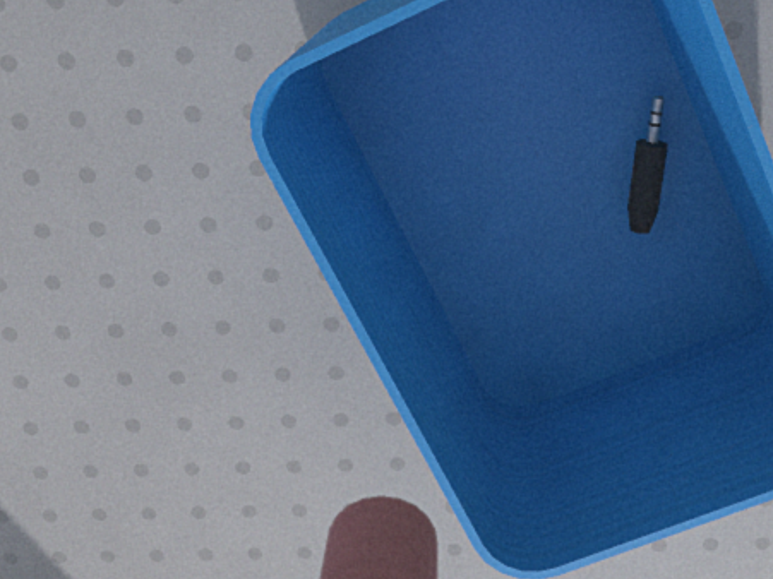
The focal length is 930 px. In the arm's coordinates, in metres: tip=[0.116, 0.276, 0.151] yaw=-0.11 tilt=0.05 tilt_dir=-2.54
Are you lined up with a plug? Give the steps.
Plug: pixel (647, 173)
Where the gripper would land: (570, 141)
Error right in the image ≈ 0.022 m
Error up in the image ≈ -0.007 m
Image right, in the arm's axes = (cos(yaw), sin(yaw)) = (cos(-0.11), sin(-0.11)) = (0.994, -0.110)
Image up, in the arm's axes = (-sin(yaw), cos(yaw)) = (0.110, 0.994)
Move = error right · image right + error up · image up = 0.022 · (0.994, -0.110) + (-0.007) · (0.110, 0.994) = (0.021, -0.009) m
Target = tip + move = (0.116, 0.276) + (0.021, -0.009) = (0.137, 0.267) m
Length of the move = √(0.021² + (-0.009)²) = 0.023 m
Lined up (within 0.02 m)? 0.023 ≥ 0.02, so no
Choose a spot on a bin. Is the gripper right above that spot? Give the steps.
Bin: pixel (535, 257)
Where the gripper would land: (570, 141)
Error right in the image ≈ -0.009 m
Error up in the image ≈ -0.038 m
Image right, in the arm's axes = (cos(yaw), sin(yaw)) = (cos(-0.11), sin(-0.11)) = (0.994, -0.110)
Image up, in the arm's axes = (-sin(yaw), cos(yaw)) = (0.110, 0.994)
Move = error right · image right + error up · image up = -0.009 · (0.994, -0.110) + (-0.038) · (0.110, 0.994) = (-0.013, -0.037) m
Target = tip + move = (0.116, 0.276) + (-0.013, -0.037) = (0.103, 0.239) m
Length of the move = √((-0.013)² + (-0.037)²) = 0.039 m
Lined up (within 0.02 m)? 0.039 ≥ 0.02, so no
